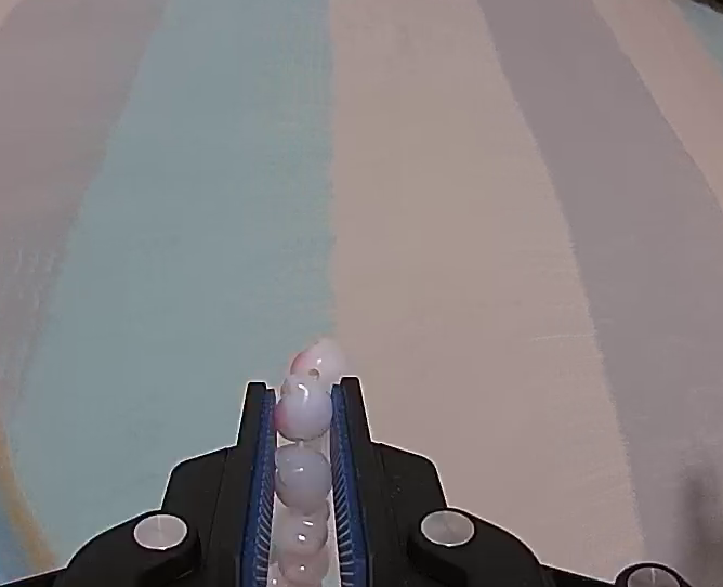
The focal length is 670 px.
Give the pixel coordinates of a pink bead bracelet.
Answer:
[301, 473]

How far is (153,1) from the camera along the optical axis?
535 millimetres

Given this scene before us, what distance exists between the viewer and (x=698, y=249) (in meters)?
0.42

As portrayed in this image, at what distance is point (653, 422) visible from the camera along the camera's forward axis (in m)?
0.33

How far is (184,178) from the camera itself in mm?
396

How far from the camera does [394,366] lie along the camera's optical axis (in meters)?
0.33

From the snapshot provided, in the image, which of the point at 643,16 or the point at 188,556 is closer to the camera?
the point at 188,556

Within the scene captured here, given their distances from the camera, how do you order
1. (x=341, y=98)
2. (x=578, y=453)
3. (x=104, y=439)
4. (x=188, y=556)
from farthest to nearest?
(x=341, y=98) → (x=578, y=453) → (x=104, y=439) → (x=188, y=556)

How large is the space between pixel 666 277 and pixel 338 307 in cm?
21.8

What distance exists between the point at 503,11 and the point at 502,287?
1.204 feet

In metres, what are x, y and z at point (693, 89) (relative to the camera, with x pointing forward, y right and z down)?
(0.578, 0.332, -0.194)

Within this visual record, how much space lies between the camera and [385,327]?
0.35 metres

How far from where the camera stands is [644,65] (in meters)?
0.59

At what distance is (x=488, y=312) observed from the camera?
362mm

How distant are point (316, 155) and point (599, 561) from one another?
0.974ft

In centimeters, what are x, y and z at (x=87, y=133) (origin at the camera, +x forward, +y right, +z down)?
(41.0, -18.3, -10.6)

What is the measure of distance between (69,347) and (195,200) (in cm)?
12.2
